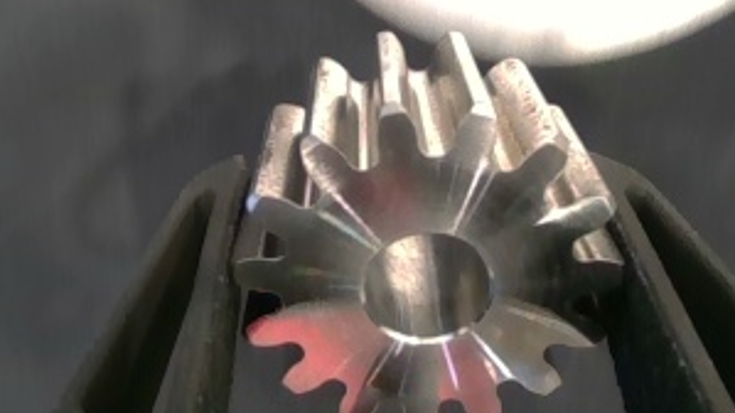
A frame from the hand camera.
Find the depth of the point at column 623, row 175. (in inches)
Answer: 4.3 in
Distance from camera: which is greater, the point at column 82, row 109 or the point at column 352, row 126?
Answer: the point at column 82, row 109
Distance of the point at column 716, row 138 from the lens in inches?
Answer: 7.4 in
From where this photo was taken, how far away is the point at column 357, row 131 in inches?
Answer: 3.9 in
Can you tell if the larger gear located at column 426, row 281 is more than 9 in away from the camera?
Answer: no
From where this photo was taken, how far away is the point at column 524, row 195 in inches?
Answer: 3.8 in
